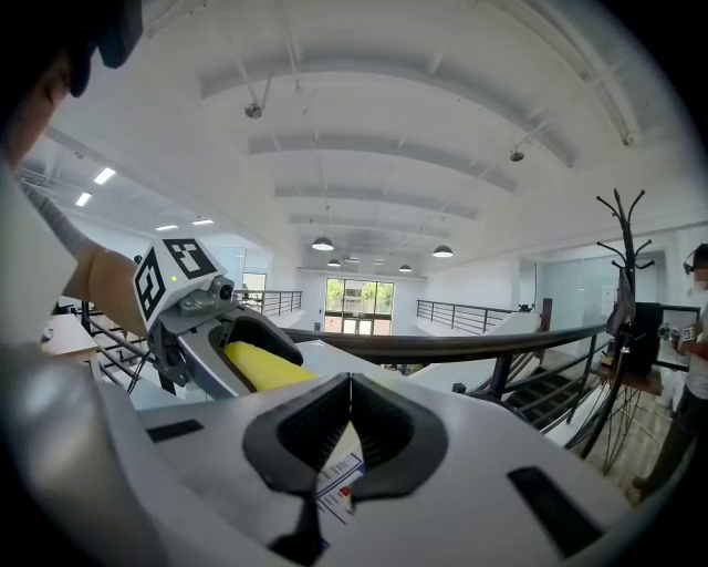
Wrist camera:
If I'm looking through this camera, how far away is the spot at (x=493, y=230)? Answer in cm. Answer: ~346.6 cm
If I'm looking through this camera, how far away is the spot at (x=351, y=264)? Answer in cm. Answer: ~669.9 cm
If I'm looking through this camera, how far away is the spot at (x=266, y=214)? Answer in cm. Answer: ~375.6 cm
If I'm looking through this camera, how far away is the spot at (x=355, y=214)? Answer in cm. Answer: ~485.3 cm
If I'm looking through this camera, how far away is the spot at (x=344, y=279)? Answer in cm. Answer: ~663.7 cm
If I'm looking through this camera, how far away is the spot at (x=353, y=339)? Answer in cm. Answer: ~45.6 cm
